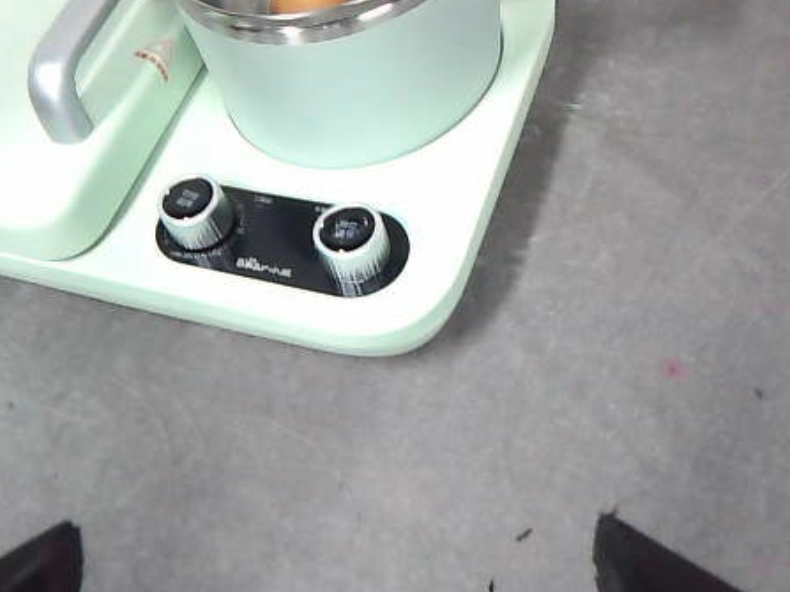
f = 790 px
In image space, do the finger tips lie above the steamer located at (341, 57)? no
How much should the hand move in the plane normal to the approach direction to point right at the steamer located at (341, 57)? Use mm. right by 2 mm, up by 67 mm
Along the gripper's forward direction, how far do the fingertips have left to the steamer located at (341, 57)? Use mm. approximately 267 mm
